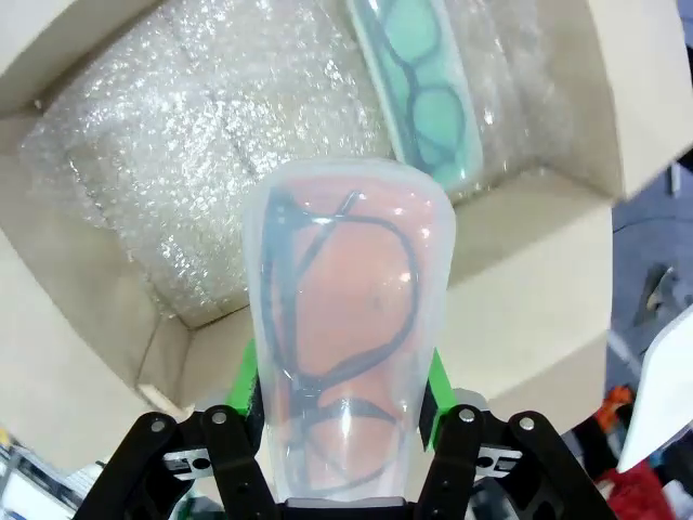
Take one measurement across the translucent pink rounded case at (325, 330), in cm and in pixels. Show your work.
Physical size ~ 5.7 cm
Edges: (255, 330), (436, 330)
Size in the image = 436 - 255 = 181 px
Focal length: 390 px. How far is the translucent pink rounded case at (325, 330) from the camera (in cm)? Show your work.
Depth = focal length * physical size / size in the image = 390 * 5.7 / 181 = 12.3 cm
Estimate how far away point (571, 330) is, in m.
0.284
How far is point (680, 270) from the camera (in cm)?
164.2
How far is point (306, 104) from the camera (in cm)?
25.7
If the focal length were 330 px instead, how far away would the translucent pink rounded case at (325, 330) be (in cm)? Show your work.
Depth = focal length * physical size / size in the image = 330 * 5.7 / 181 = 10.4 cm
